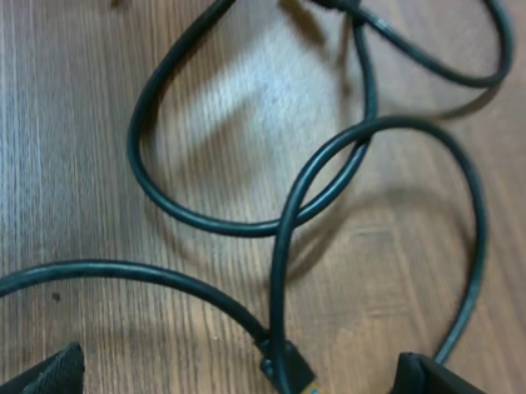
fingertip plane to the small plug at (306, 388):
4.6 cm
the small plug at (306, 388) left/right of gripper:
Right
